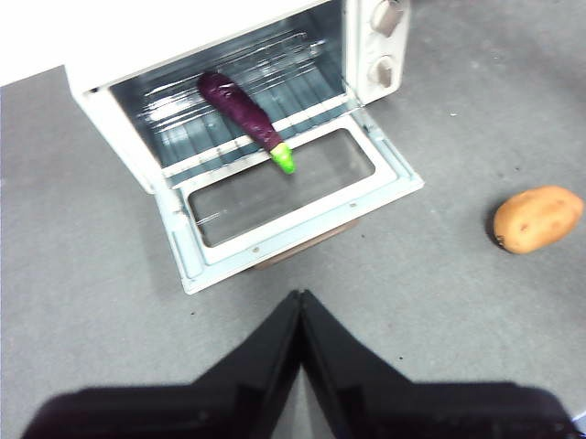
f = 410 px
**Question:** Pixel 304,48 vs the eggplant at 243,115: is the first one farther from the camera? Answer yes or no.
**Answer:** Yes

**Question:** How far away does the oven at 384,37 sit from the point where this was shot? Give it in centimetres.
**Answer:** It's 47.9 cm away.

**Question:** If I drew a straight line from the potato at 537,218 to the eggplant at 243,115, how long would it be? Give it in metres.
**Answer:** They're about 0.331 m apart.

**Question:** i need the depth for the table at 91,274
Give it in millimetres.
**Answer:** Looks like 519 mm.

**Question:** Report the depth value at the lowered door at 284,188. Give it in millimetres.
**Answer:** About 551 mm from the camera.

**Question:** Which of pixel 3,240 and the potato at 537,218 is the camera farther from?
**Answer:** Pixel 3,240 is farther.

